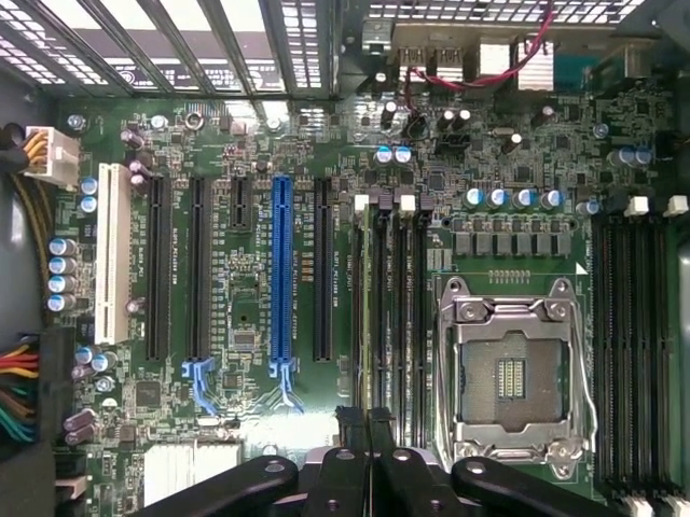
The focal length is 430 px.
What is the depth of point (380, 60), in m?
0.208
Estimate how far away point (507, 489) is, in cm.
8.5
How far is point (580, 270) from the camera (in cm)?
22.0
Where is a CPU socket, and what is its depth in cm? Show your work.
Pixel: (511, 393)
Edges: (434, 377), (585, 378)
Size in the image = √((585 - 434)² + (378 - 377)²) = 151 px
Physical size ≈ 7.9 cm
Depth = focal length × physical size / size in the image = 430 × 7.9 / 151 = 22.5 cm
